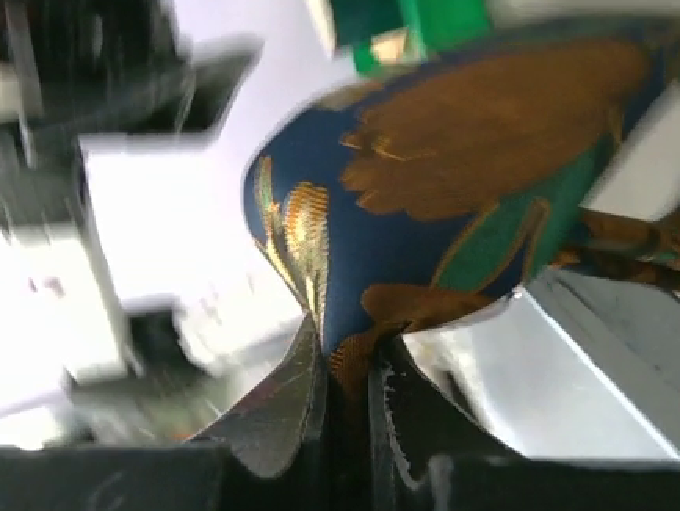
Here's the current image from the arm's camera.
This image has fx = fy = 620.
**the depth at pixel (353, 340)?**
Its depth is about 11.1 cm.

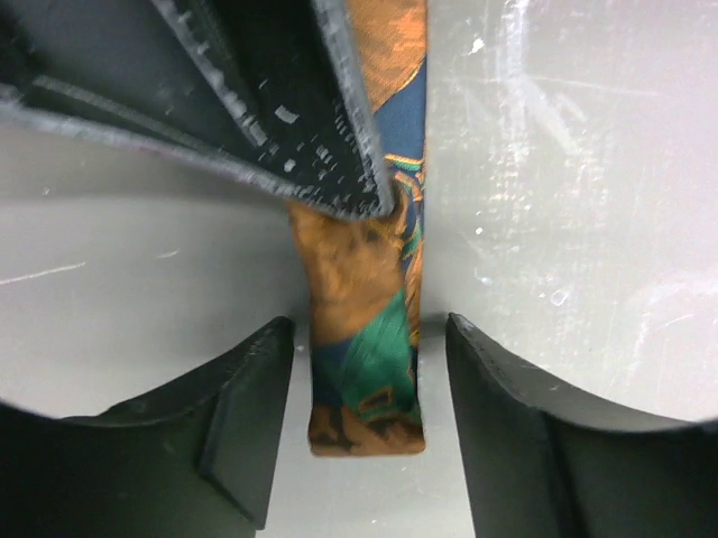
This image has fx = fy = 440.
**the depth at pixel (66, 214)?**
Its depth is about 14.1 cm.

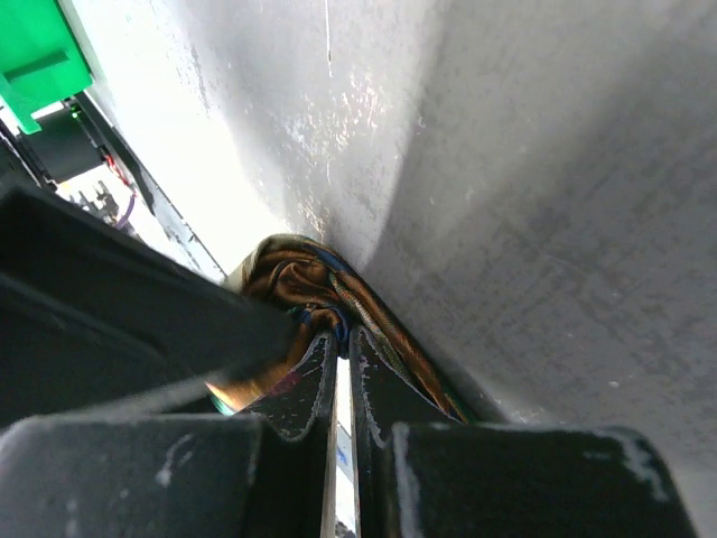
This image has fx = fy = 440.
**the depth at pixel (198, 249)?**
Its depth is about 37.4 cm.

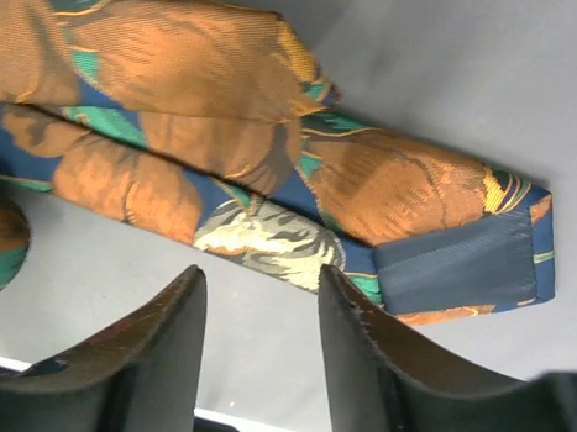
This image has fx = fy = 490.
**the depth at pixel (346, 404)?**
Its depth is about 9.6 cm.

